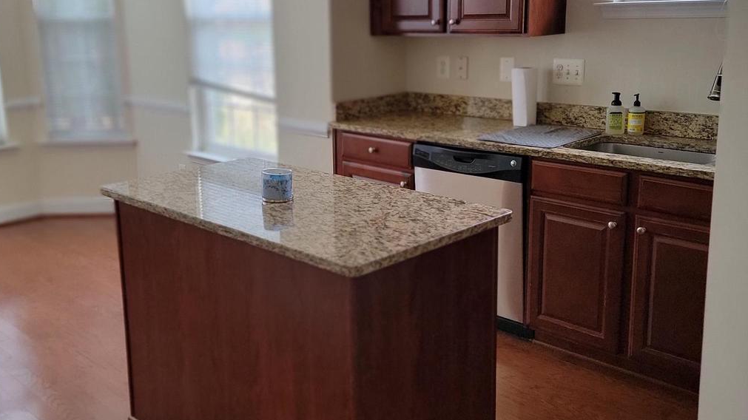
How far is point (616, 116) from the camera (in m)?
3.521
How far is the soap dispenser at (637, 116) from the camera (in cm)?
350.0
